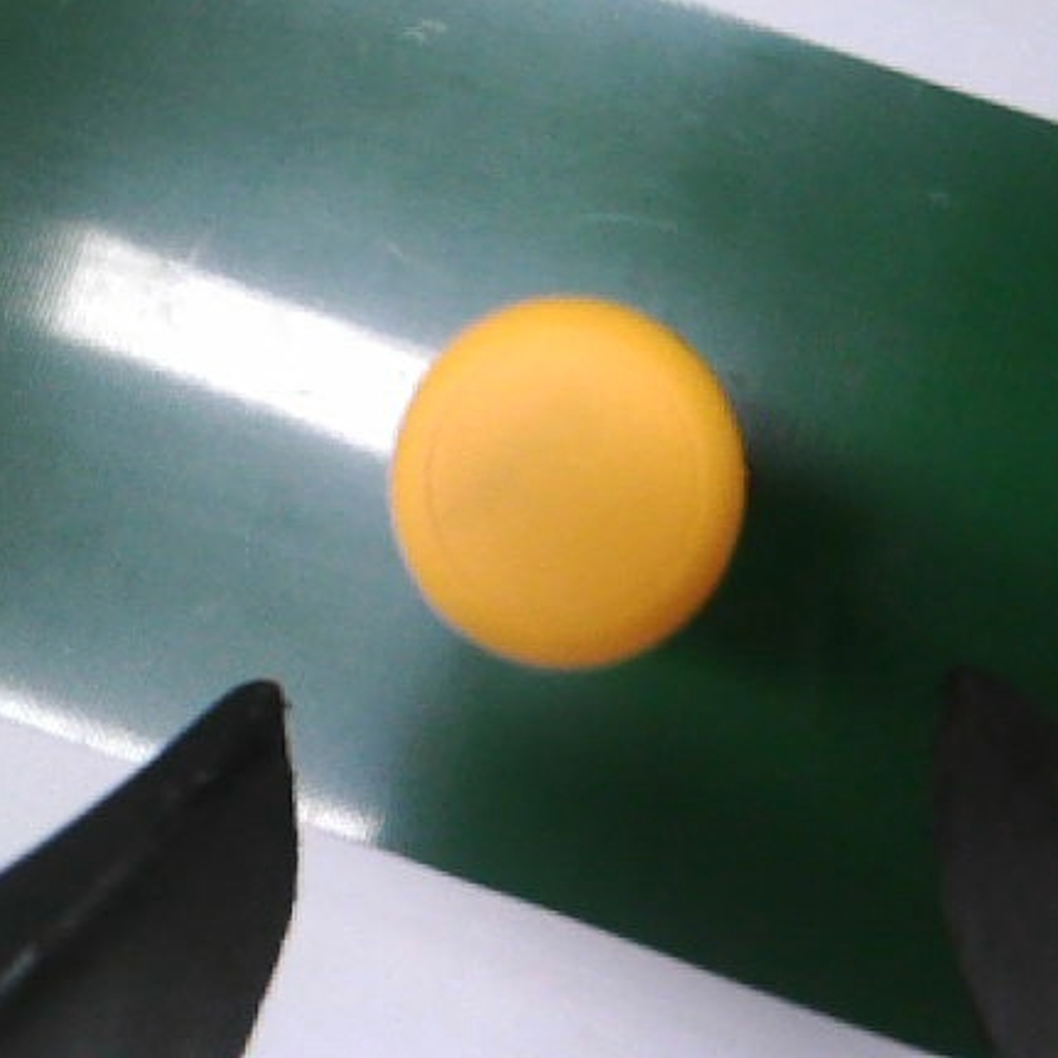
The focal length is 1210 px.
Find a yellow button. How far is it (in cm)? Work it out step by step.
Position in the image: (565, 474)
Edges: (524, 662), (613, 304)
Span in the image = √((613 - 524)² + (662 - 304)²) = 369 px
True span ≈ 4.0 cm
Distance from the camera = focal length × true span / span in the image = 1210 × 4.0 / 369 = 13.1 cm
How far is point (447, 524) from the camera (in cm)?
12.7
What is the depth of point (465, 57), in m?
0.202
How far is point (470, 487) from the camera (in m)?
0.127
